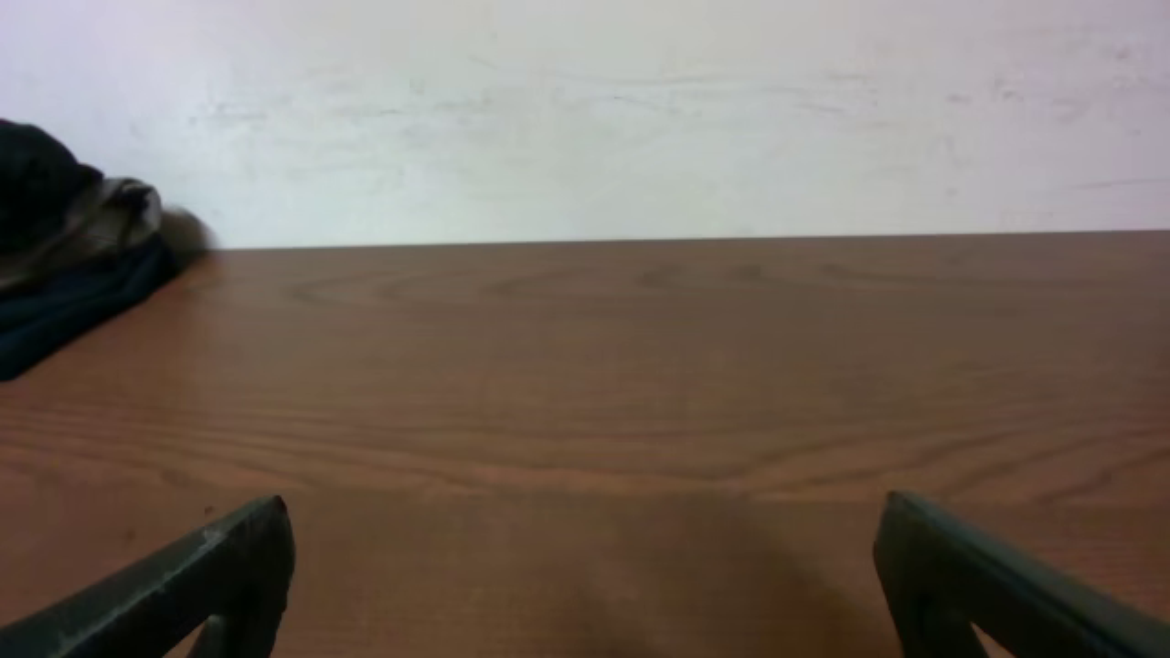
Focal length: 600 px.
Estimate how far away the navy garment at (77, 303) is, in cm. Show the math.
True span ≈ 5.1 cm
Edge pixels: (59, 272), (91, 325)
Span in pixels = √((91 − 59)² + (325 − 272)²) = 62 px
Depth = focal length × true span ÷ span in pixels = 600 × 5.1 ÷ 62 = 49.4 cm
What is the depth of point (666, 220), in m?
0.59
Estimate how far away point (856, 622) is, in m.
0.25
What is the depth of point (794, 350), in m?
0.43
